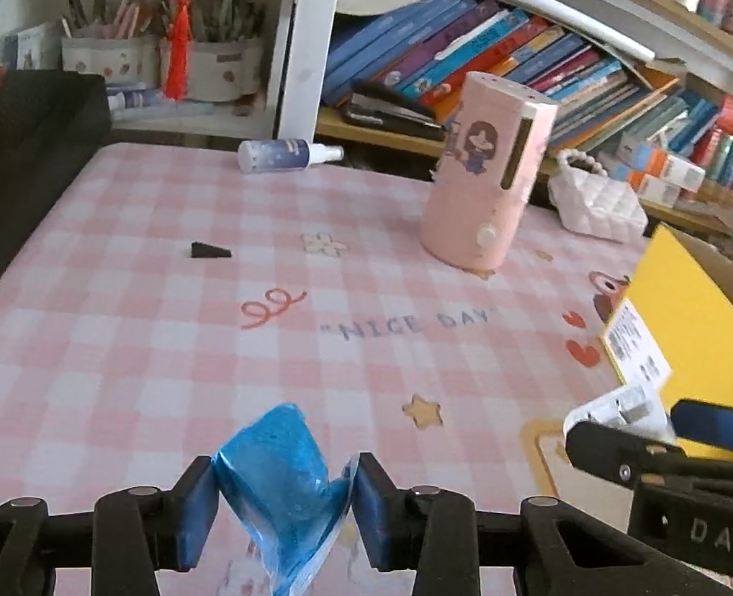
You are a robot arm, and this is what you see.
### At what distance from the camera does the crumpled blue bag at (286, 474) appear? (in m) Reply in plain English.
Looking through the camera, the crumpled blue bag at (286, 474) is about 0.13 metres away.

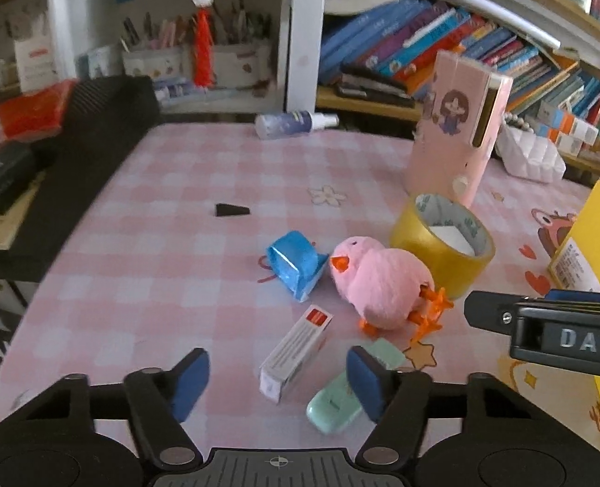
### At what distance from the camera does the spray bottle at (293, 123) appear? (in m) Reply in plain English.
Looking through the camera, the spray bottle at (293, 123) is about 0.44 metres away.

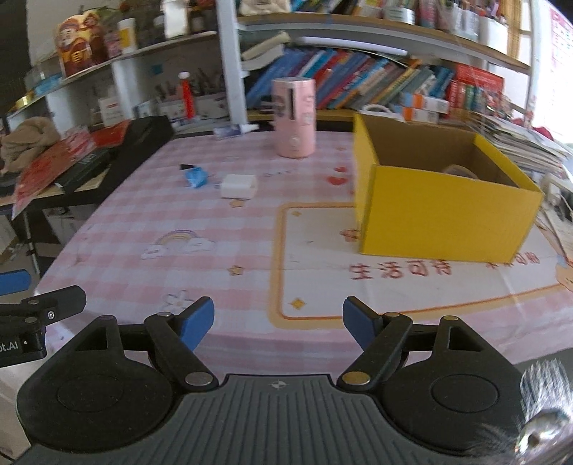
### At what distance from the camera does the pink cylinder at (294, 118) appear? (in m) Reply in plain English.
Looking through the camera, the pink cylinder at (294, 118) is about 0.48 metres away.

